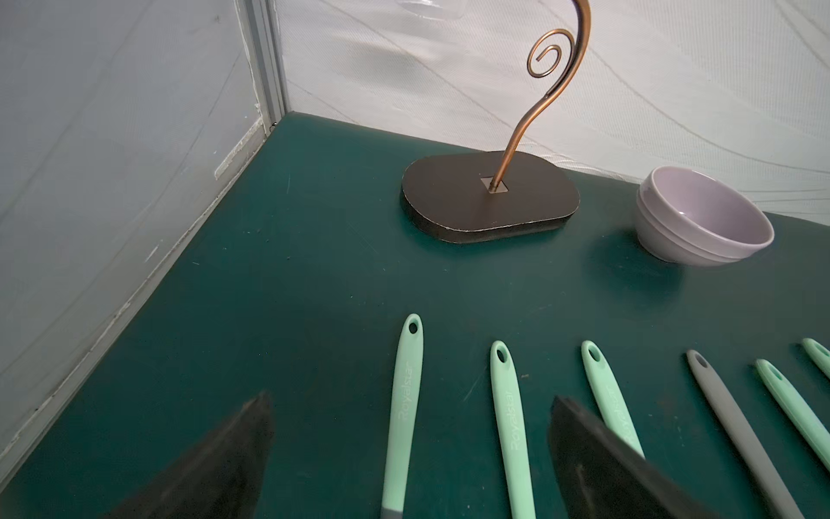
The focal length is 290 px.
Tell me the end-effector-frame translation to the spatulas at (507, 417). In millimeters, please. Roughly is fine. I'd say 64 mm to the right, 90 mm down and 63 mm forward.
